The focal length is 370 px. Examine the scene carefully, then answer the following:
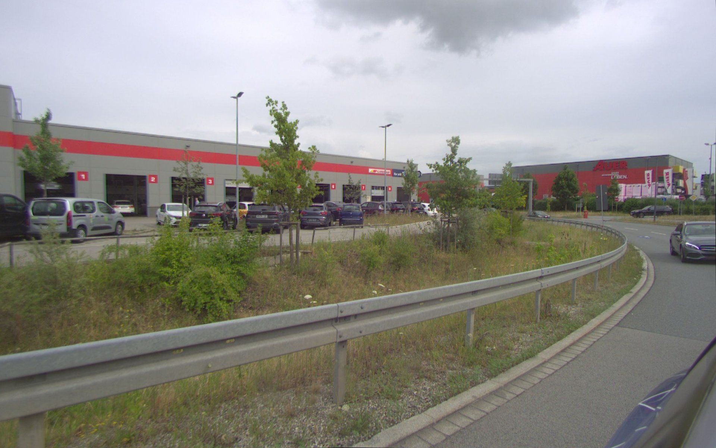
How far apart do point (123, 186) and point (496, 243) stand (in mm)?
37744

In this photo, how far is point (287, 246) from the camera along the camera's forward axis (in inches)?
587

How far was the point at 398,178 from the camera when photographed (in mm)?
52912

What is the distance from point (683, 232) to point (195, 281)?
59.4 feet

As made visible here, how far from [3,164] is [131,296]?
2453 cm

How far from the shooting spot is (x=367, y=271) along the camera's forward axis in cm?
1528

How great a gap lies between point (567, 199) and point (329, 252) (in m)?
79.7

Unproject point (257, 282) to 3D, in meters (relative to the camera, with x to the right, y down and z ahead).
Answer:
(-3.18, 2.01, 12.26)

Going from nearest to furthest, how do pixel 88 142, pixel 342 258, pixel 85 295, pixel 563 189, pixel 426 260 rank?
1. pixel 85 295
2. pixel 342 258
3. pixel 426 260
4. pixel 88 142
5. pixel 563 189

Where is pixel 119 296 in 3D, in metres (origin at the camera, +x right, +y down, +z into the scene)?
(-6.40, 2.01, 10.12)

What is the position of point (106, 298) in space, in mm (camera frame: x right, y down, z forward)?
(-6659, 2055, 9984)

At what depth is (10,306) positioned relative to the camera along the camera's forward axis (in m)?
7.93

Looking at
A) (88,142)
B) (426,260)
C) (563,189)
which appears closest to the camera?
(426,260)

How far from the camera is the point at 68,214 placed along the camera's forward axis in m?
14.8

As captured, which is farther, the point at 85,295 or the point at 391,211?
the point at 391,211

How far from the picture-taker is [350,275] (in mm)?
14683

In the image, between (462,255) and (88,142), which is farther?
(88,142)

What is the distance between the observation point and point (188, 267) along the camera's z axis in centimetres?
1184

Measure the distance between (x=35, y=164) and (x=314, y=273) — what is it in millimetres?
14323

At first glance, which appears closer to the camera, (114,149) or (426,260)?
(426,260)

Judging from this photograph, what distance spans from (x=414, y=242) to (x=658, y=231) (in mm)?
22178

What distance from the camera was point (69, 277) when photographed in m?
9.32

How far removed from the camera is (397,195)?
58.9 meters
